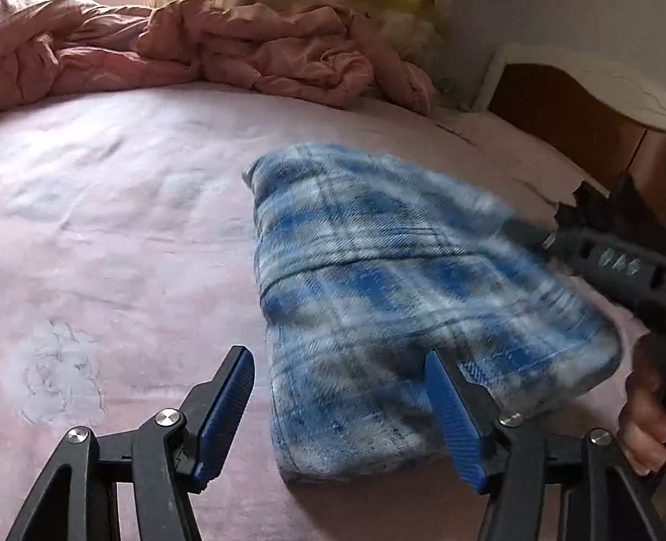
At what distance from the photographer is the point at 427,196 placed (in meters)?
0.193

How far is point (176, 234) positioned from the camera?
0.760 feet

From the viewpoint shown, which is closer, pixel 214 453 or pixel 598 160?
pixel 214 453

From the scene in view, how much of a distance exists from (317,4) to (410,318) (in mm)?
1114

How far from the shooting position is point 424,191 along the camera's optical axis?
0.195 m

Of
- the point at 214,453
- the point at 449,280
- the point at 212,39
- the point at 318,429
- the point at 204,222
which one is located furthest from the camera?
the point at 212,39

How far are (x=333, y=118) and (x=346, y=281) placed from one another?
58.2 centimetres

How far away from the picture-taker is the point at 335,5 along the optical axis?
2.677 ft

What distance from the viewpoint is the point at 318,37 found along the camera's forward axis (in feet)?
2.455

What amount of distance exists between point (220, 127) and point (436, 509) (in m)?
0.517

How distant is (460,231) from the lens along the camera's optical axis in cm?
18.1

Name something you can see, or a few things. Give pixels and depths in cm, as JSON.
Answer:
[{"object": "pink bed sheet", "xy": [85, 241], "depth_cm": 19.6}, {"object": "crumpled pink blanket", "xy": [166, 50], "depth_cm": 57.2}, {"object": "blue checked shirt", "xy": [409, 295], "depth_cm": 14.2}]

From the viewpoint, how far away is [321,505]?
0.118m

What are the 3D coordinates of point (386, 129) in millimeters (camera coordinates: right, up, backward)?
(117, 311, -680)

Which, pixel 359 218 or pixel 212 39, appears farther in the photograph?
pixel 212 39

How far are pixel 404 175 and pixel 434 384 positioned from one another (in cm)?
13.8

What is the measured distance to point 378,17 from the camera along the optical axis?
3.248 ft

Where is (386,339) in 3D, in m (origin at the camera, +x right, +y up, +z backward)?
(0.020, -0.026, -0.124)
